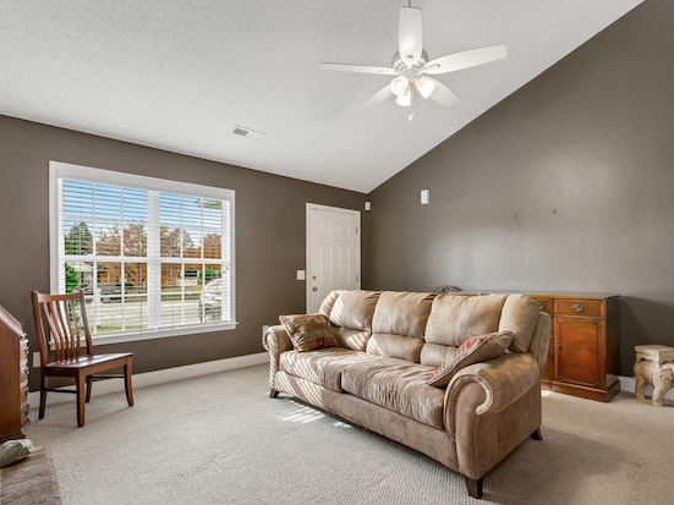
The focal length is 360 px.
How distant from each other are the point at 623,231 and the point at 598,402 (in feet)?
5.39

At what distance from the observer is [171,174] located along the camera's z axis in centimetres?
411

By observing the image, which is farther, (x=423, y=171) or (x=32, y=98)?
(x=423, y=171)

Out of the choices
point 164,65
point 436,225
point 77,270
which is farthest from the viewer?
point 436,225

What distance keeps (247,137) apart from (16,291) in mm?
2498

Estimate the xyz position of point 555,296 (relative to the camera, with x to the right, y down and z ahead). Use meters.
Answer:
(2.11, 0.42, 3.40)

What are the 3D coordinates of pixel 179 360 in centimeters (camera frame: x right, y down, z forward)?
(-173, 119, 410)

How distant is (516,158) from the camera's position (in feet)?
13.7

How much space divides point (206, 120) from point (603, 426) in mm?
4298

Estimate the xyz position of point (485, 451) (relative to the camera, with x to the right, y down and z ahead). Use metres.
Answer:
(0.78, 1.05, 1.88)

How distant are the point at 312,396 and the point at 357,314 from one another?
0.87 m

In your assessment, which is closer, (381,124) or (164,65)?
(164,65)

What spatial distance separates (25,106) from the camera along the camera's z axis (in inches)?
124

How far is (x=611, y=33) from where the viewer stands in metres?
3.51

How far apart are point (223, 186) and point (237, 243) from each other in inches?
28.2

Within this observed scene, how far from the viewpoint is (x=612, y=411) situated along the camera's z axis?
2898 mm

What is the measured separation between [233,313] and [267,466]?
250cm

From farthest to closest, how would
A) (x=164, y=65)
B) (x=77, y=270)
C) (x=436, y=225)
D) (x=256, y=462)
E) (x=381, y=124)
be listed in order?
(x=436, y=225)
(x=381, y=124)
(x=77, y=270)
(x=164, y=65)
(x=256, y=462)

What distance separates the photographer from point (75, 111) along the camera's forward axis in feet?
10.7

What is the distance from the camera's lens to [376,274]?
582 centimetres

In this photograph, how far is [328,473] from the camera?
2.12 metres

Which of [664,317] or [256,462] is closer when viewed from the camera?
[256,462]

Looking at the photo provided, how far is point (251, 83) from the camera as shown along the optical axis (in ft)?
10.7
